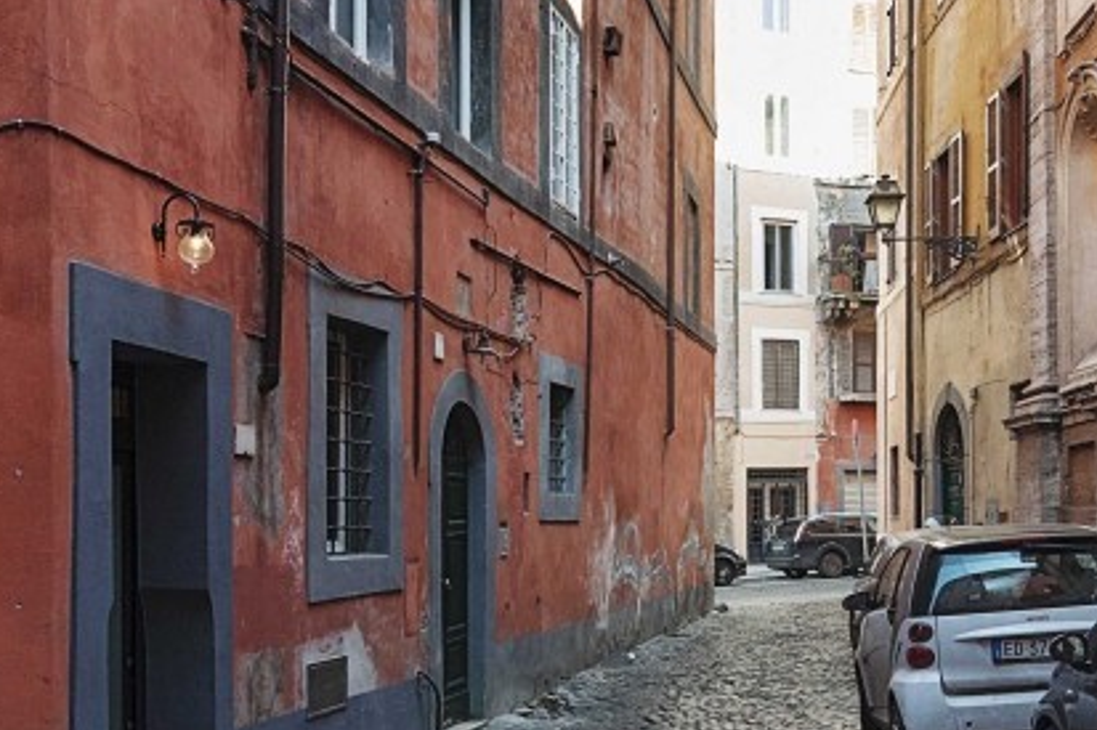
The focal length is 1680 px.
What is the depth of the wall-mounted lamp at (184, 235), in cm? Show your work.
Opposite edges: (159, 209), (216, 252)
Actual size ~ 30.4 cm
Apparent size = sqrt((216 - 159)**2 + (252 - 209)**2) = 71 px
Depth = focal length * actual size / apparent size = 1680 * 30.4 / 71 = 719.3 cm
